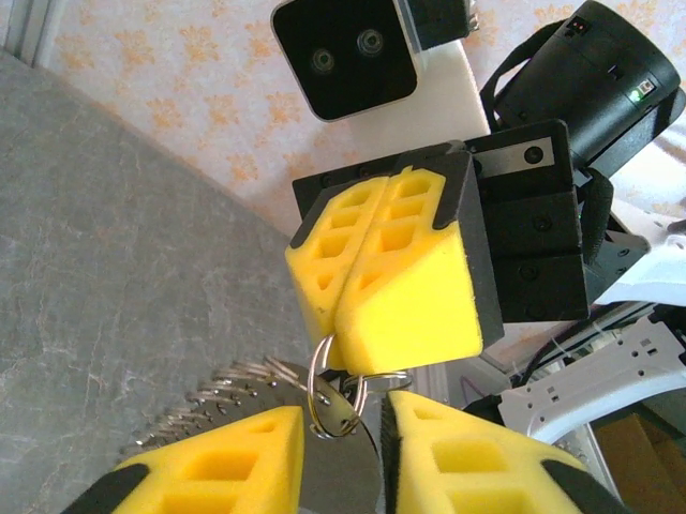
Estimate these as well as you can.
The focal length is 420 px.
Point x=414, y=442 — depth? Use mm. Reply in plain English.
Answer: Approximately 70 mm.
Point x=137, y=313 — depth? Use mm. Reply in plain English.
Answer: Approximately 445 mm.
Point x=138, y=261 — depth? Use mm. Reply in plain English.
Answer: Approximately 487 mm.
Point x=129, y=419 — depth? Use mm. Reply in plain English.
Answer: Approximately 375 mm.
Point x=542, y=291 — depth? Use mm. Reply in plain English.
Answer: Approximately 145 mm.
Point x=187, y=118 — depth? Use mm. Reply in plain English.
Answer: Approximately 650 mm.
How far away from the viewer does point x=570, y=196 sit? Use mm. Reply in plain English.
Answer: Maybe 138 mm.
Length of the straight line joining point x=137, y=313 and point x=187, y=118? Use mm. Reply in plain English.
Answer: Looks like 344 mm.
